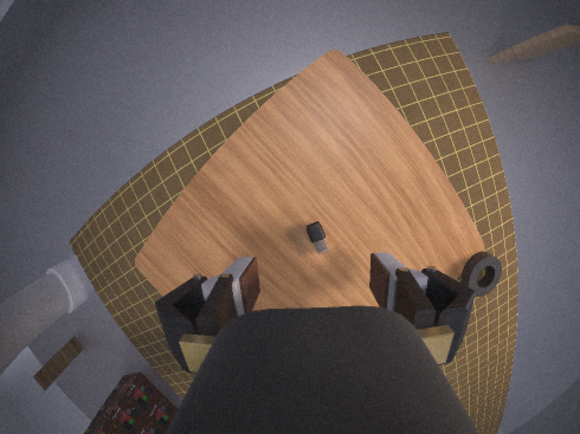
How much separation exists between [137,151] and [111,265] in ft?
3.715

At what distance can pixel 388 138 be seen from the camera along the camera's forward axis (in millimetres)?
238

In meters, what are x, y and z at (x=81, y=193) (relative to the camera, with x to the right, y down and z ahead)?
(-1.386, -0.197, 1.247)

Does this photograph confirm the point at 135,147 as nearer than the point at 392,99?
No

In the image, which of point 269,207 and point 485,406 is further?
point 485,406

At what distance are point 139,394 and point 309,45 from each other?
2.579 metres

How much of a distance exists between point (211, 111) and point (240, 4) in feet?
2.102

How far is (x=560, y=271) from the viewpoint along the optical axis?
1.097 metres

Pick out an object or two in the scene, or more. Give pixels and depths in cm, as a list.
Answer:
- plug (317, 237): 25.3 cm

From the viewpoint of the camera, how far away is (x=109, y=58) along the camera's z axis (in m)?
1.060

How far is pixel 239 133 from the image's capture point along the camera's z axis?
24.9cm

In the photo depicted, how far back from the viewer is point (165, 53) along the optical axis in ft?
3.446

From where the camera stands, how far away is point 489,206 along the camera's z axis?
241mm

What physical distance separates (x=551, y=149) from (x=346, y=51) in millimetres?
1478

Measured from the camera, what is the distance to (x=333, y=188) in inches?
9.97

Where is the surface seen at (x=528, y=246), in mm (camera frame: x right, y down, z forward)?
(1573, 148, 1097)

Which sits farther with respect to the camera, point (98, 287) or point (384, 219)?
point (98, 287)

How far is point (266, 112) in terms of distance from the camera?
0.242 meters
